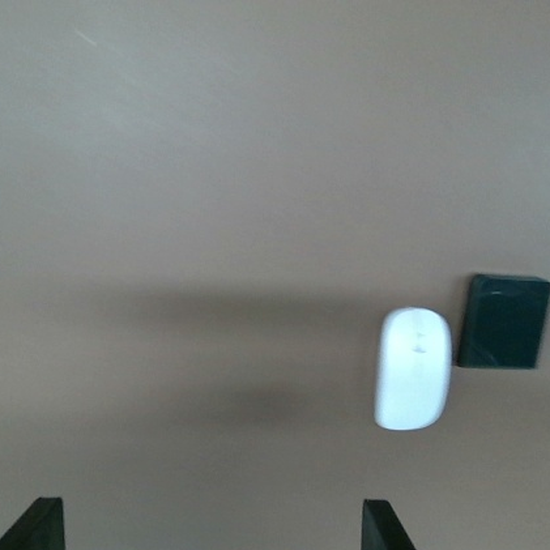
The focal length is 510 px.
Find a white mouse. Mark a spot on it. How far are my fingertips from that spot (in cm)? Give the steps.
Where the fingertips would meet: pixel (214, 510), depth ≈ 16.4 cm
White mouse: pixel (414, 355), depth ≈ 42.2 cm
Ahead = object depth - fingertip depth = 42.2 - 16.4 = 25.8 cm
Right of the fingertips ≈ 15.1 cm
Down from the fingertips ≈ -3.2 cm
Total distance = √(ahead² + right² + down²) = √(25.8² + 15.1² + (-3.2)²) = 30.1 cm
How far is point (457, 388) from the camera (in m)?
0.464
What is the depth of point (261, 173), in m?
0.395
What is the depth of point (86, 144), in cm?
37.4
